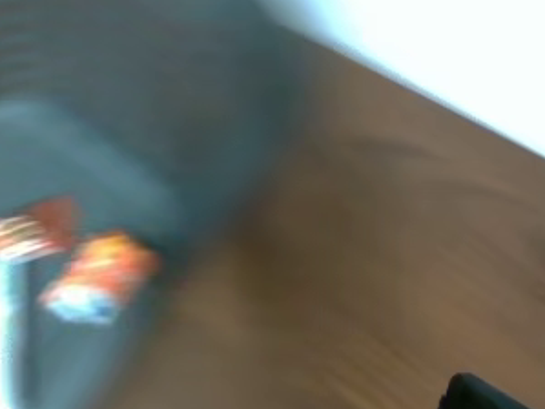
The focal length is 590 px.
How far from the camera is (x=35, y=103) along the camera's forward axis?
0.53 metres

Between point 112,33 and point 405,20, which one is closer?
point 112,33

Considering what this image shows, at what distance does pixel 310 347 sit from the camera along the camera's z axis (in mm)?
538

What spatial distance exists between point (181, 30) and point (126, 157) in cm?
18.9

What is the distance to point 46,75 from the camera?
0.49 m

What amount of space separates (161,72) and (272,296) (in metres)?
0.24

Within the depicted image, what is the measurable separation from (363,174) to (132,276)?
0.27 m

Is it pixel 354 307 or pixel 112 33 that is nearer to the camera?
pixel 112 33

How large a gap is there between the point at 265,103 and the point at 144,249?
205mm

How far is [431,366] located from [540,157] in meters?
0.27

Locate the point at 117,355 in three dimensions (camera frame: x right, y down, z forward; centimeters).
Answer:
(-13.3, 12.8, 49.4)

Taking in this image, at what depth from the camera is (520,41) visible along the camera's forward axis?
57.7 cm

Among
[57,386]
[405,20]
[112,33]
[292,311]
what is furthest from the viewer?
[405,20]

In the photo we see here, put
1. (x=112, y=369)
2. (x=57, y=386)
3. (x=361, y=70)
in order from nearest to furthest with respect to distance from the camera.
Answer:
(x=57, y=386) < (x=112, y=369) < (x=361, y=70)

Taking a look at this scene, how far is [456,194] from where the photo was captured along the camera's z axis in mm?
635

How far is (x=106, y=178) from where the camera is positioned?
20.59 inches

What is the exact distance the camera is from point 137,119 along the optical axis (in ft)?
1.54

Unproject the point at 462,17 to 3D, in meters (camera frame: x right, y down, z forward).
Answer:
(0.176, -0.177, 0.586)

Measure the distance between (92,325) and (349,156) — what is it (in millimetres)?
310

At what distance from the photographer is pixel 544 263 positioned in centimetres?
62.5

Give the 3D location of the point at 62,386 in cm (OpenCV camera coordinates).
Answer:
(-16.5, 14.2, 44.7)

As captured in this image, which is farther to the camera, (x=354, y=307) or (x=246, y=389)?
(x=354, y=307)

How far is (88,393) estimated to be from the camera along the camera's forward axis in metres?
0.47
